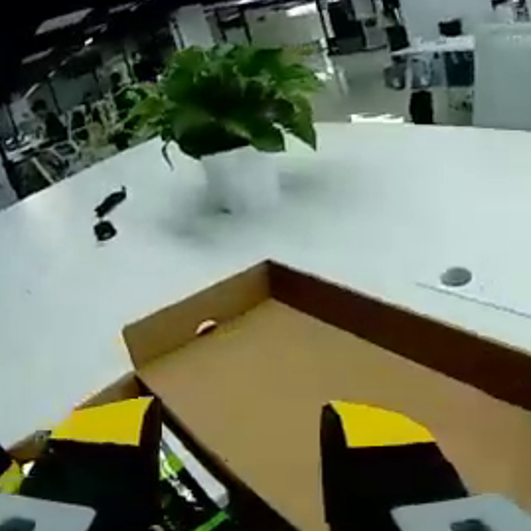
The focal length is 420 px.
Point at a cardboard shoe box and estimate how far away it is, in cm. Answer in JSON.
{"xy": [243, 362], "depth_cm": 31.1}
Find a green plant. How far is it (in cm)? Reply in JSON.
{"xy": [222, 99], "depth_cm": 69.1}
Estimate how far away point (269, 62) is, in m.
0.696
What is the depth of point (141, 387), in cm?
31.4
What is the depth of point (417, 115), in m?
3.413
